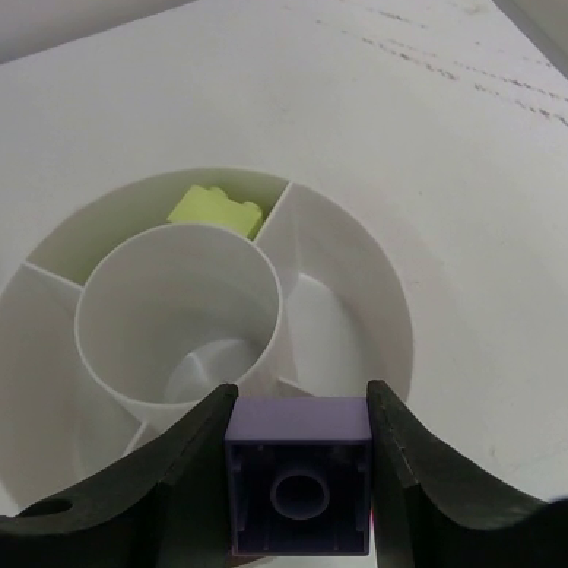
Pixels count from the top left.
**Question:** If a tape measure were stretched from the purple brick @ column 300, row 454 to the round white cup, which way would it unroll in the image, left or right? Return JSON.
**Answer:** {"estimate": "left"}

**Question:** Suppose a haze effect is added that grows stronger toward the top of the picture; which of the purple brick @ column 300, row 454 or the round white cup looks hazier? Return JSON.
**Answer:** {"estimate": "the round white cup"}

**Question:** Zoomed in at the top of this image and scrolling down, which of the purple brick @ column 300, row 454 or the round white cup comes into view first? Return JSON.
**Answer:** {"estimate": "the round white cup"}

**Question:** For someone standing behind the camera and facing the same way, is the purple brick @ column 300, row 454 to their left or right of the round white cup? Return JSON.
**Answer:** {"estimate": "right"}

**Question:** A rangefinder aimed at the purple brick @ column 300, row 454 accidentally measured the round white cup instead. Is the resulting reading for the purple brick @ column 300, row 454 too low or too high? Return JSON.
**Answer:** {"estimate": "too high"}

